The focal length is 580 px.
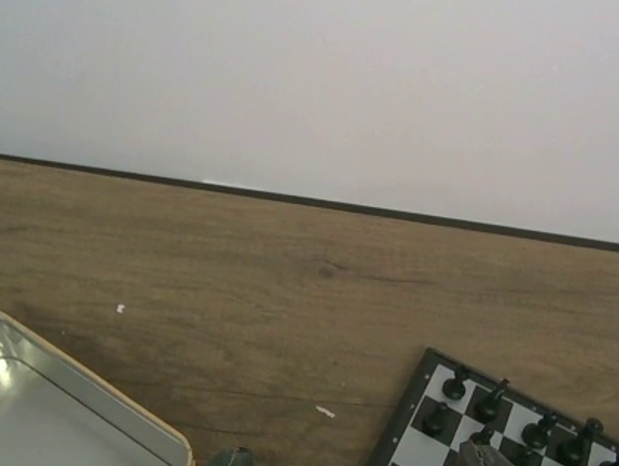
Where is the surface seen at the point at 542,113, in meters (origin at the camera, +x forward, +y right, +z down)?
(0.555, 0.227, -0.117)

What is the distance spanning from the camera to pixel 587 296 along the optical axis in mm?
551

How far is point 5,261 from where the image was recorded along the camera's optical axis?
0.491 m

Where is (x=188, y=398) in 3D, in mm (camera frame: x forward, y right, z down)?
(415, -86, 119)

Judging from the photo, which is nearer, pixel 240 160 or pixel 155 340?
pixel 155 340

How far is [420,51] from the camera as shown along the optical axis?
52.3 centimetres

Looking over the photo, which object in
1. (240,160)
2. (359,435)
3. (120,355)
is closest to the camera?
(359,435)

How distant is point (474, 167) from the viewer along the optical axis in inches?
23.66

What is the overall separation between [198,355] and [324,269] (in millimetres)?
144

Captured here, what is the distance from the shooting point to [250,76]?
55.1cm

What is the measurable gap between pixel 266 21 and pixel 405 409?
344 millimetres

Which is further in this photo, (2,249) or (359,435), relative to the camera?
(2,249)

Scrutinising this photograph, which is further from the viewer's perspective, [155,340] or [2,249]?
[2,249]

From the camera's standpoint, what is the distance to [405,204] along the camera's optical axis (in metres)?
0.637

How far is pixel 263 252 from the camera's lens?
1.767 feet

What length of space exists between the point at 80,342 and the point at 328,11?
336mm

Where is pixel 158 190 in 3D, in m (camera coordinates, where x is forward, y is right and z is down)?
(0.586, -0.147, -0.041)

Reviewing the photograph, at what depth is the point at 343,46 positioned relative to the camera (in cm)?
52.5

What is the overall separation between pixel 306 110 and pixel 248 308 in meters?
0.204

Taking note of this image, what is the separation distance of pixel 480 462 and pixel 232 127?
53.5 cm

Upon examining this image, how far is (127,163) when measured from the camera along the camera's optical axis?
24.51 inches

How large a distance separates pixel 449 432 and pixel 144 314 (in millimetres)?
253

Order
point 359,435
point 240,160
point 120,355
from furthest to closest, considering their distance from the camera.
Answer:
1. point 240,160
2. point 120,355
3. point 359,435
